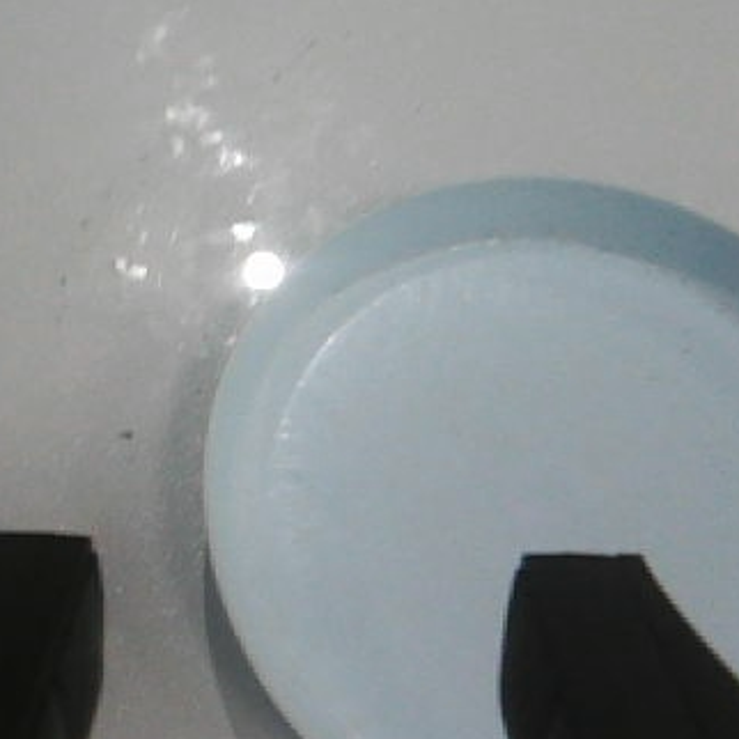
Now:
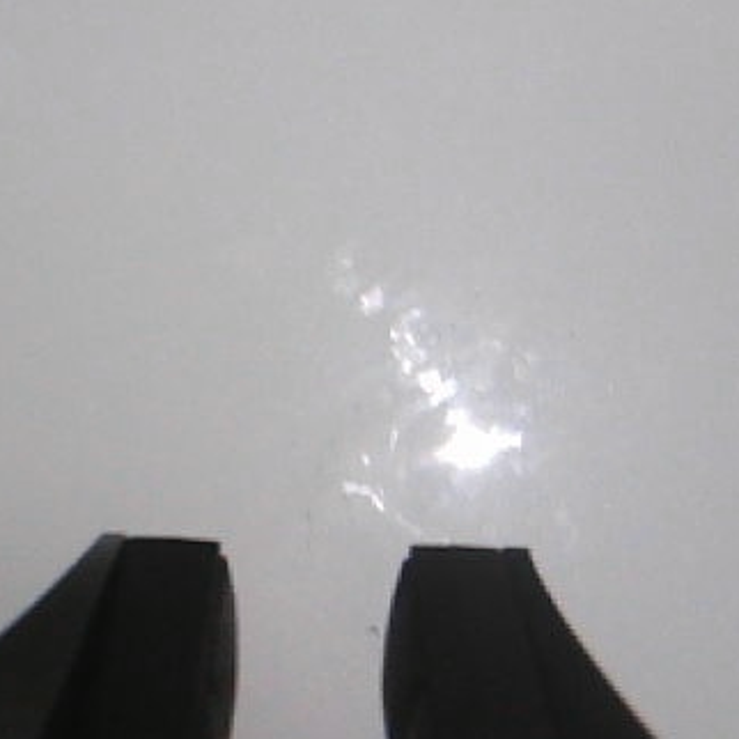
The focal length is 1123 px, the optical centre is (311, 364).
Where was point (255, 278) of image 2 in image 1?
out of view
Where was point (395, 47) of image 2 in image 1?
out of view
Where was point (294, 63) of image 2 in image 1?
out of view
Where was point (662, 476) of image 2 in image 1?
[495, 289]
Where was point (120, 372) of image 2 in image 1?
out of view
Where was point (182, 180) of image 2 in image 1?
out of view
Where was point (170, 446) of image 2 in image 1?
out of view
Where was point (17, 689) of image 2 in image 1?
on the gripper
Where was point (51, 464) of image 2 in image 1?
out of view
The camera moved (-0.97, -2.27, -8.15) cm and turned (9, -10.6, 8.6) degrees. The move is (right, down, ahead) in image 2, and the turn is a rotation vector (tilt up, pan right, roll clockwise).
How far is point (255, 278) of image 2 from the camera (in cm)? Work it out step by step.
In image 1: out of view, so can't triangulate
Depth by eye ≈ 48.8 cm
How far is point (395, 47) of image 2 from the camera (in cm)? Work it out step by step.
In image 1: out of view, so can't triangulate
Depth by eye ≈ 55.8 cm
